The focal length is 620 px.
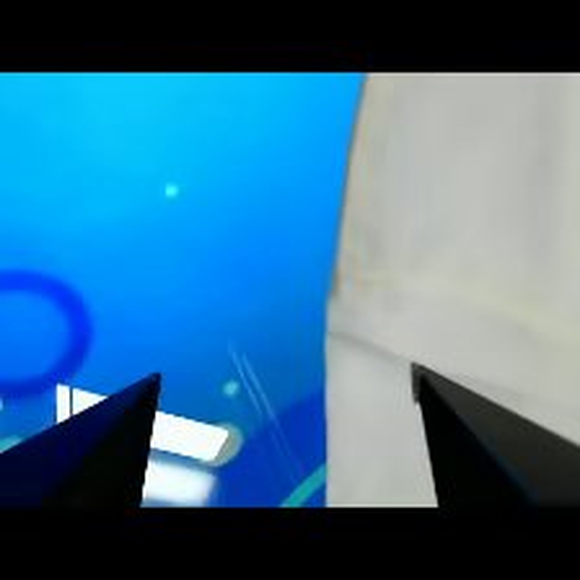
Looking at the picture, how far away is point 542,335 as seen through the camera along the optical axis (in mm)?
210

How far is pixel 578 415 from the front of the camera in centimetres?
23.6

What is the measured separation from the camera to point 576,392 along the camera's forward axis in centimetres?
22.9

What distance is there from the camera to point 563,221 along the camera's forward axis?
0.189 metres

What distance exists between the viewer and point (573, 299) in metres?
0.206

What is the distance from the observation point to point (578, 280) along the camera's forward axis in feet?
0.666

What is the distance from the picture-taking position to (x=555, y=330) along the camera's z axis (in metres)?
0.211
